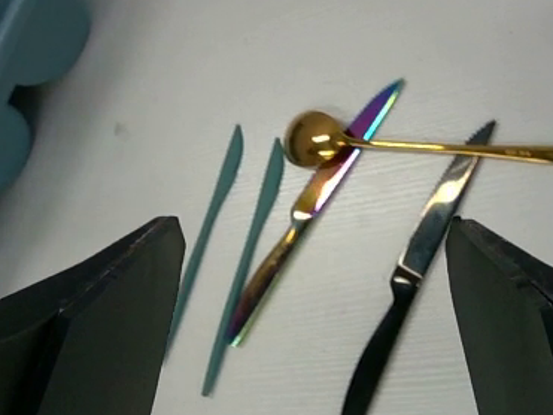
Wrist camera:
Operator: Which way should a wrist camera swing, right or left, to re-center its view from the iridescent purple knife at (331, 173) to the black serrated knife at (427, 239)?
Robot: right
Operator: Which side edge of the image, left or right, would the black serrated knife at (427, 239) reach if pushed sideways along the longest route out?
Robot: left
